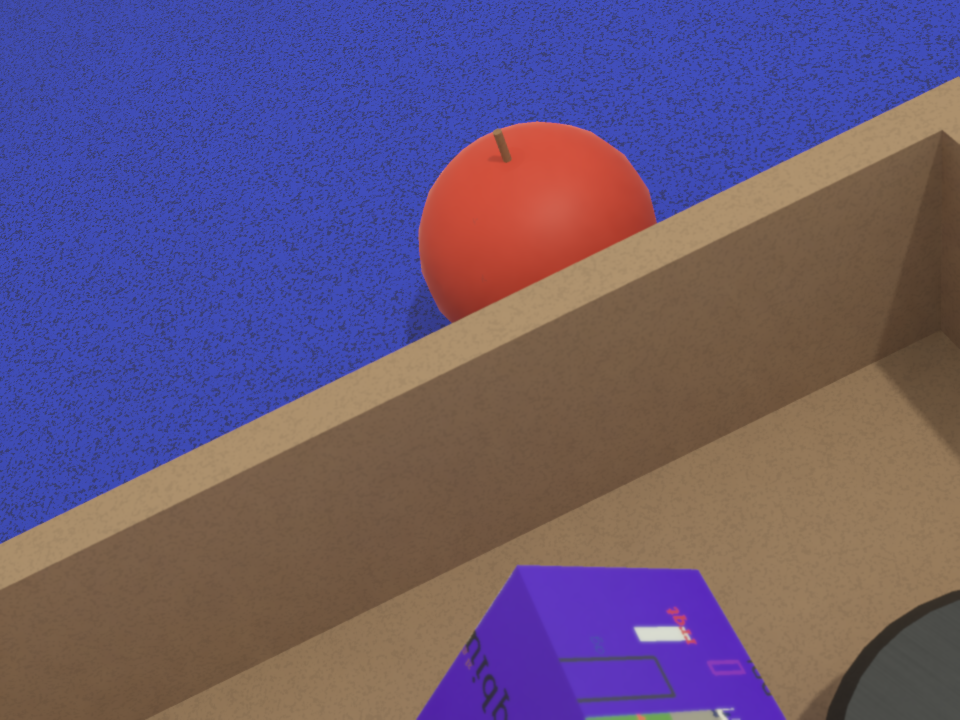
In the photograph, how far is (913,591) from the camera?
0.873 feet

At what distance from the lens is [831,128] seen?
376mm

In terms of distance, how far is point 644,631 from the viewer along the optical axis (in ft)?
0.633

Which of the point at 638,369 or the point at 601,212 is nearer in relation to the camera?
the point at 638,369

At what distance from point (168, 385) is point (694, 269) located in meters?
0.211

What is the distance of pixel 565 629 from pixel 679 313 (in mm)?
107

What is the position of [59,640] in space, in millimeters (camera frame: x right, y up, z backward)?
(-103, -68, -274)

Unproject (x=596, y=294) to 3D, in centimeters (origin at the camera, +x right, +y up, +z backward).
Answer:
(2.7, 1.5, -25.7)

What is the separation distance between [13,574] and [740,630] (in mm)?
172

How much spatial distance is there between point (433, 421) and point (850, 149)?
117mm

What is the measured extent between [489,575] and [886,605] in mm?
101

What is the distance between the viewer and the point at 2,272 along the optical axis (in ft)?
1.542

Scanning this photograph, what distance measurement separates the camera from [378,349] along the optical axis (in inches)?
14.75

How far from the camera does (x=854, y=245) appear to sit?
0.899 ft

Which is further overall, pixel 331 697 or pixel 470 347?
pixel 331 697

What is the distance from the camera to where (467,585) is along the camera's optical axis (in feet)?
0.996

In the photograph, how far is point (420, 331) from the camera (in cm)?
37.4

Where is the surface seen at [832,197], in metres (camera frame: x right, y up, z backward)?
(0.082, 0.038, -0.260)

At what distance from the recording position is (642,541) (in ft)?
0.971

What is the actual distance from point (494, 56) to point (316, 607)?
0.838 ft

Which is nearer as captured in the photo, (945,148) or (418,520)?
(945,148)
